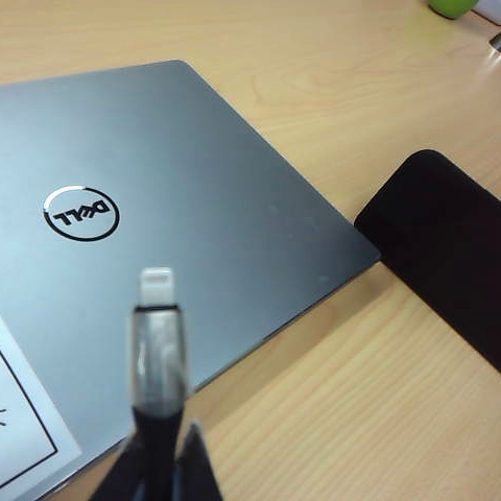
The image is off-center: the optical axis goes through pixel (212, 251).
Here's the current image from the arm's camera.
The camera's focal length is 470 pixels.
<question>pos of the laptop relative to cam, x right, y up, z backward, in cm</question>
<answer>-9.9, 3.2, -25.9</answer>
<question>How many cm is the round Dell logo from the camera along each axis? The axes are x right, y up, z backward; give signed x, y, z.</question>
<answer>-7.1, 2.1, -26.1</answer>
